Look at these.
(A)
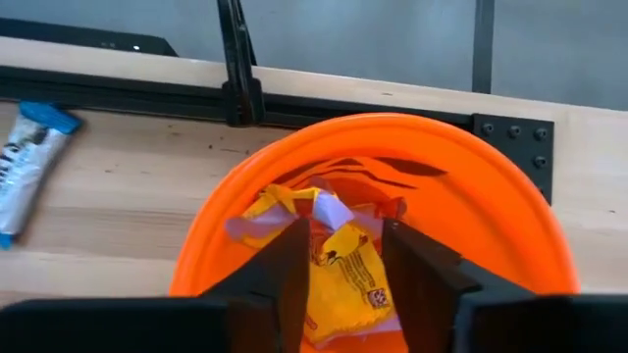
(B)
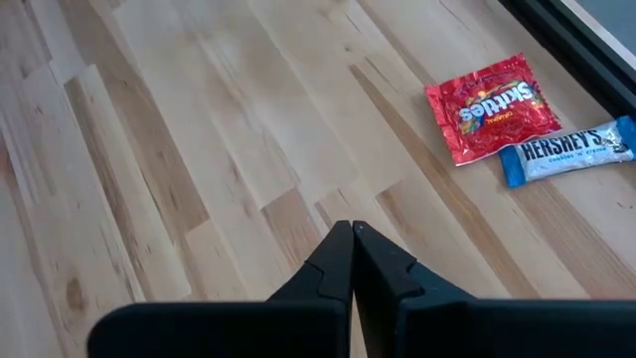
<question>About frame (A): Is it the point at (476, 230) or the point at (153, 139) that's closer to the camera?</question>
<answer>the point at (476, 230)</answer>
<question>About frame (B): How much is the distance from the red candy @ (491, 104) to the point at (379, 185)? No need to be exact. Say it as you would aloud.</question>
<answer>one hundred nine millimetres</answer>
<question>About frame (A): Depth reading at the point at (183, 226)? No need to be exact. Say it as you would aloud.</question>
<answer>two hundred nineteen millimetres</answer>
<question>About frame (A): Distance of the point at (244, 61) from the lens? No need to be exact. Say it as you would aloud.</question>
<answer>one hundred ninety-five millimetres</answer>
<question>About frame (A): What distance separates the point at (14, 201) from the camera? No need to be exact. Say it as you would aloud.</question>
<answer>one hundred ninety-six millimetres</answer>
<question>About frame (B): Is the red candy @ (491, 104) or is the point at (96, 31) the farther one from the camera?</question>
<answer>the point at (96, 31)</answer>
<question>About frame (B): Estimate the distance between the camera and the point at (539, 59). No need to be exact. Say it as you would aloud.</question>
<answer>two hundred sixty-three millimetres</answer>
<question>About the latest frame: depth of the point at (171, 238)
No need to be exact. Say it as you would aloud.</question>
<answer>two hundred ninety-five millimetres</answer>
